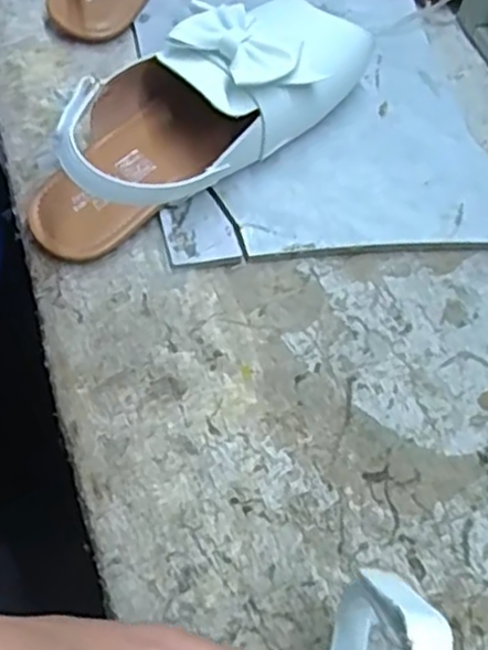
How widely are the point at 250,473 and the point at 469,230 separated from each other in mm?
176

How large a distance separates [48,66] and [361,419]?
0.280 meters

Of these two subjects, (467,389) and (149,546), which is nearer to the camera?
(149,546)

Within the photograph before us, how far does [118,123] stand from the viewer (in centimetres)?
42.4

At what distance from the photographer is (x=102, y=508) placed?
1.165 feet

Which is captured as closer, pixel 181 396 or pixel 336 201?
pixel 181 396

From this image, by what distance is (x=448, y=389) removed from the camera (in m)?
0.394

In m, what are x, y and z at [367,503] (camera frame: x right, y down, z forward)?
(0.055, 0.080, 0.366)

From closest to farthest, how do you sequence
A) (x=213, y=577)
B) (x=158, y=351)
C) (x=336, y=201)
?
(x=213, y=577) < (x=158, y=351) < (x=336, y=201)

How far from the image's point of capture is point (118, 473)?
1.186ft

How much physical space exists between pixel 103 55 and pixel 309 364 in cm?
23.4

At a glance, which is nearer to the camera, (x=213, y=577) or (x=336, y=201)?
(x=213, y=577)

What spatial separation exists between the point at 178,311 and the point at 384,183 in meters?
0.137

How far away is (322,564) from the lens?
35.3 centimetres

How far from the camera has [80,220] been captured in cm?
40.2

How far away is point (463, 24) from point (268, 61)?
16.5cm

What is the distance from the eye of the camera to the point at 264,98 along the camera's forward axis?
1.274 feet

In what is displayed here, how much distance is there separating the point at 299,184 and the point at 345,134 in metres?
0.044

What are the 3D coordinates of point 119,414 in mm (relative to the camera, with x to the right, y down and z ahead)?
(-60, 43, 372)

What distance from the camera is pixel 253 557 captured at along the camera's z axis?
35.0 centimetres

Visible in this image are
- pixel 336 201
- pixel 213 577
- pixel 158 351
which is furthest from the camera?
pixel 336 201

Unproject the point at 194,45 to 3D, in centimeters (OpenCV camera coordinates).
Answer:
(-2.5, -14.4, 38.9)

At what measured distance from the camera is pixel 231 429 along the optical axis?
37.5 centimetres
